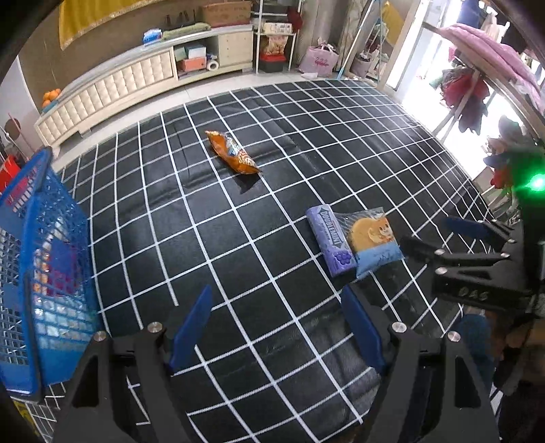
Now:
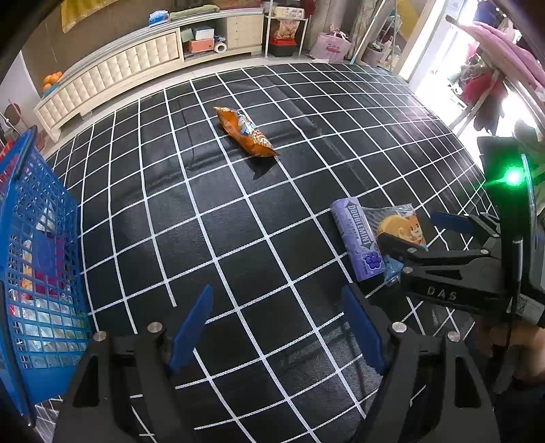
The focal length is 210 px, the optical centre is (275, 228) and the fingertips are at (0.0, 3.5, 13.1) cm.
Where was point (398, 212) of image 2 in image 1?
[368, 215]
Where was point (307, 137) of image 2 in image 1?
[287, 154]
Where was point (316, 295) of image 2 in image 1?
[295, 290]
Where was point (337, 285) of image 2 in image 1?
[313, 281]
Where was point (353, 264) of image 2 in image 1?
[327, 262]
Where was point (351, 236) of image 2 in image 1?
[323, 237]
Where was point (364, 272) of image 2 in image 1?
[335, 267]
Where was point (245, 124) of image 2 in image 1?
[232, 146]
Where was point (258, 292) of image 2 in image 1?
[245, 288]
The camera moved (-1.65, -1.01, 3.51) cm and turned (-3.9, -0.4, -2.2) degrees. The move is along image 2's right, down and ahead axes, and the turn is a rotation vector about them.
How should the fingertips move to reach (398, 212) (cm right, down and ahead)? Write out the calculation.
In image 1: (368, 215)
Lens distortion: too large to triangulate
Depth by eye ≈ 19.4 cm
Right of the camera ≈ 13.0 cm
Down from the camera ≈ -1.7 cm
Offset = (right, down, depth) − fingertips = (13.0, -1.7, 19.4) − (0.0, 3.5, 13.1) = (13.0, -5.2, 6.3) cm
Between the fingers? no
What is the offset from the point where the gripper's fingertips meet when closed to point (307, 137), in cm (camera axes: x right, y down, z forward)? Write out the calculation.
In image 1: (287, 154)
Lens distortion: too large to triangulate
Depth by eye ≈ 25.0 cm
Right of the camera ≈ 4.2 cm
Down from the camera ≈ -11.8 cm
Offset = (right, down, depth) − fingertips = (4.2, -11.8, 25.0) − (0.0, 3.5, 13.1) = (4.2, -15.3, 11.9) cm
Between the fingers? no
